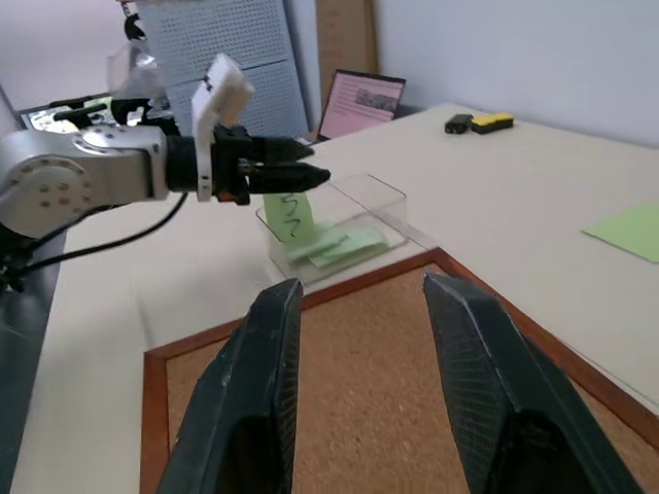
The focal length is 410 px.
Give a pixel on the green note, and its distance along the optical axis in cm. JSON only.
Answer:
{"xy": [291, 216], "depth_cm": 43.2}

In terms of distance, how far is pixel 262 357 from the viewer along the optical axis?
66 millimetres

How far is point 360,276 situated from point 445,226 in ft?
0.437

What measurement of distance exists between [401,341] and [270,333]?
0.860 feet

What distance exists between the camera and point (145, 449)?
0.887 feet

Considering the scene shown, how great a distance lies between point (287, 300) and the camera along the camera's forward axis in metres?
0.081

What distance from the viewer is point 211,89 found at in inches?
12.50

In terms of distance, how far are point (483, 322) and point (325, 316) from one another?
288mm

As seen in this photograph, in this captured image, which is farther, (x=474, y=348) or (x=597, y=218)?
(x=597, y=218)

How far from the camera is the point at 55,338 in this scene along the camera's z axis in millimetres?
403

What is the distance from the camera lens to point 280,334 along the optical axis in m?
0.071

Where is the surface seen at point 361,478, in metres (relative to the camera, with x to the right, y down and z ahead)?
(0.023, 0.132, 0.231)

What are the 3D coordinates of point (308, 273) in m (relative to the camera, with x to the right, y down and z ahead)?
(-0.015, 0.025, 0.415)

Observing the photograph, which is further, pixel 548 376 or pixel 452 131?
pixel 452 131

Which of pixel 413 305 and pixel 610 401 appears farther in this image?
pixel 413 305

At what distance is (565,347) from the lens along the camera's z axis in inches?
11.16

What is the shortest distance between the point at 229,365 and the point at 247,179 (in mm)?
307

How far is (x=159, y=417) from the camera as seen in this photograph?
0.290 metres
